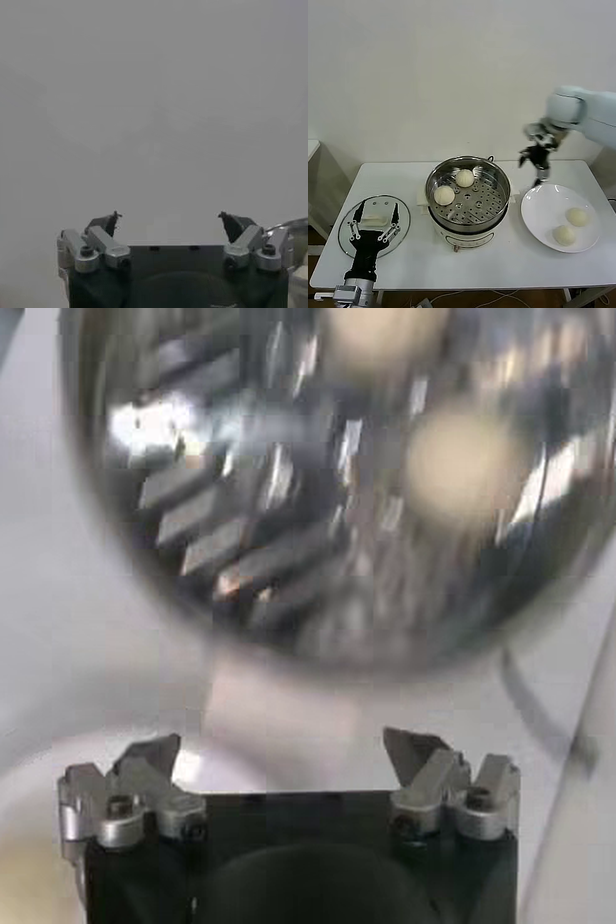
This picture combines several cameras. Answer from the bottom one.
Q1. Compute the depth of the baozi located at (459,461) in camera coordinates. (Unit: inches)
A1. 13 in

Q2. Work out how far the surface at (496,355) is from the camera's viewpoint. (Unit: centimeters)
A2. 34 cm

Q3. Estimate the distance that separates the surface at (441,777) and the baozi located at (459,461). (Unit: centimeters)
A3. 21 cm

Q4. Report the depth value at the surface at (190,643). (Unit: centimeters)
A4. 47 cm

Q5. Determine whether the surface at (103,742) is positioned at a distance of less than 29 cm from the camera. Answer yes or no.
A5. no

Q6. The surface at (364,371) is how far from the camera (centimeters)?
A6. 33 cm

